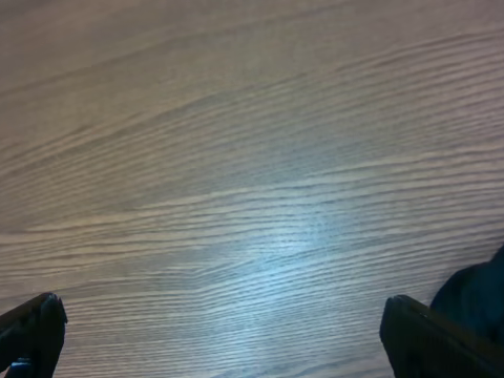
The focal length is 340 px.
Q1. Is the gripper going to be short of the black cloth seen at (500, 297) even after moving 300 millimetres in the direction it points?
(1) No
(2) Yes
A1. (1)

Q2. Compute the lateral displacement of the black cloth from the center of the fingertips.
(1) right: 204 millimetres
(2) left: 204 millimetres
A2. (1)

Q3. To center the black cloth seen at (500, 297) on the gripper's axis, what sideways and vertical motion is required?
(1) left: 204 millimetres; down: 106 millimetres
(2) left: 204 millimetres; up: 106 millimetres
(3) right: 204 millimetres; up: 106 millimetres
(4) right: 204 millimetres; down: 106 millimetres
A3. (4)

